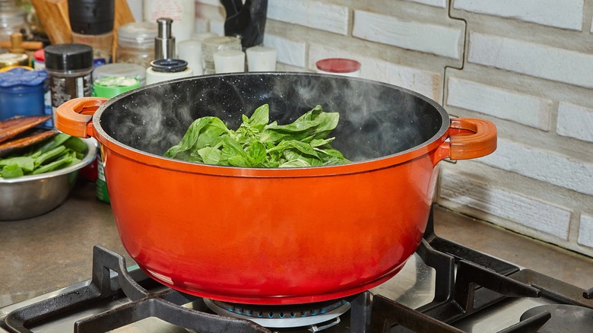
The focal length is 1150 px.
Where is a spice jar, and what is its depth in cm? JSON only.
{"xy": [68, 72], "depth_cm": 130.9}
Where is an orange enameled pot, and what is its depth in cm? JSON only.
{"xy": [275, 204], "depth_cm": 89.1}
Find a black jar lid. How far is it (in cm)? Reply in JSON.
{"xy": [68, 57], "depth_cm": 129.9}
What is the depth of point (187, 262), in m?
0.93
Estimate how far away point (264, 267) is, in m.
0.92
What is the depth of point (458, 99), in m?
1.24
